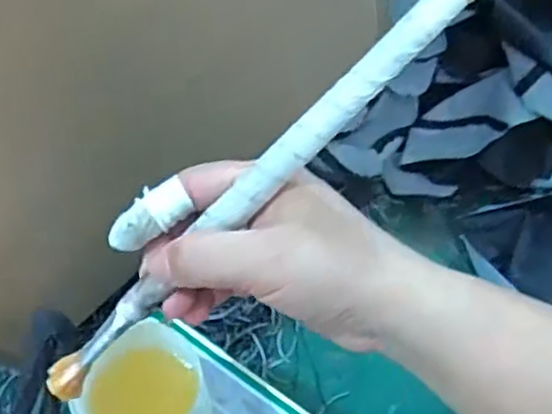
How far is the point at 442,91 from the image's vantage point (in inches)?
36.66

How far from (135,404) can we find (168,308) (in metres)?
0.227

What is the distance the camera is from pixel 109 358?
50.8 centimetres

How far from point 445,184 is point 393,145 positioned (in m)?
0.083

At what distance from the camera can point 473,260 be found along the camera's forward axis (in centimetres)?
87.3

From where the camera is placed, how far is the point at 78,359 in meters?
0.331

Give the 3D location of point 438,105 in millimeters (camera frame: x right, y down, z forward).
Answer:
(198, -120, 928)

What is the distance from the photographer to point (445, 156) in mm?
896

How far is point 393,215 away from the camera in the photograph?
940mm

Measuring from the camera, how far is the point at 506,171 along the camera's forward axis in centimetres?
92.0

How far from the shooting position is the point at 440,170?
0.915 meters

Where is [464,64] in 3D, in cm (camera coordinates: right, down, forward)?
(22.7, -16.8, 92.3)

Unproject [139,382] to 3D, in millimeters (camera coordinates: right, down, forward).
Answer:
(-105, 134, 516)

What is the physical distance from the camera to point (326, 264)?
0.286 m

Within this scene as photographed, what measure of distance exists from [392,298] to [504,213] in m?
0.638
